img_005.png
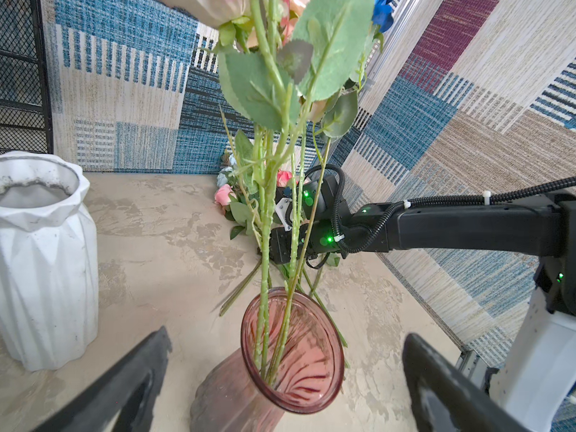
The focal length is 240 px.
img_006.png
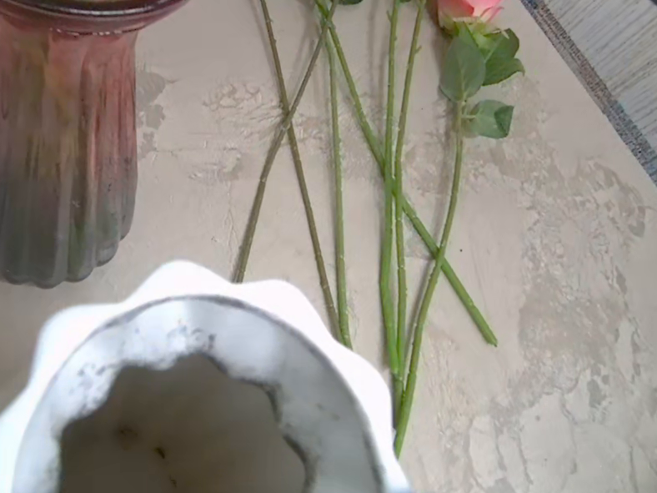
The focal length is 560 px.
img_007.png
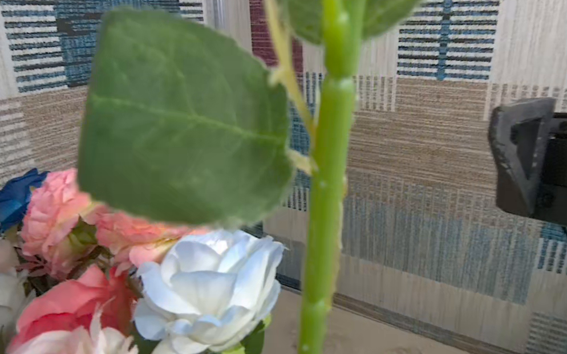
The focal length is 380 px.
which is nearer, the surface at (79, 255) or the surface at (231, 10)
the surface at (79, 255)
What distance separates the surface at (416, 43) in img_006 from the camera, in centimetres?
approx. 51.3 centimetres
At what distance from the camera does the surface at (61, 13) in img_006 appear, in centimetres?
approx. 14.2 centimetres
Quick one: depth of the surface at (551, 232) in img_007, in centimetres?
approx. 64.9 centimetres
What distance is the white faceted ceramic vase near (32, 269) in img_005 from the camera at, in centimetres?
approx. 19.0 centimetres
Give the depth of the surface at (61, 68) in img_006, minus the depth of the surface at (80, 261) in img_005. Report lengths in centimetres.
-3.9 centimetres
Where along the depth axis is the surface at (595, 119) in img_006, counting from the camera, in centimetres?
approx. 63.5 centimetres
